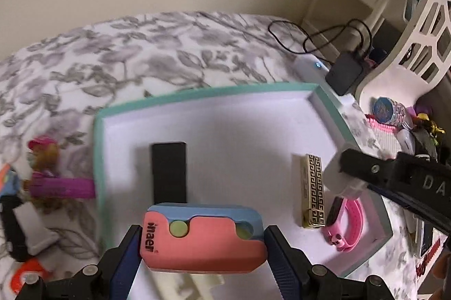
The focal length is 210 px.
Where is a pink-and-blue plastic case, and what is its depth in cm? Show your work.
Location: (207, 243)
Edge pixels: (202, 274), (206, 205)
Size in pixels = √((206 − 202)² + (274 − 205)²) = 69 px
Actual size ≈ 3.8 cm
Distance = focal length × actual size ÷ size in pixels = 210 × 3.8 ÷ 69 = 11.6 cm
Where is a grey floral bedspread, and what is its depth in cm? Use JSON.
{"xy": [30, 82], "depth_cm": 24.2}
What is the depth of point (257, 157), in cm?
22.1
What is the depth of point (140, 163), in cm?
20.4
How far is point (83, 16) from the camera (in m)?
0.303
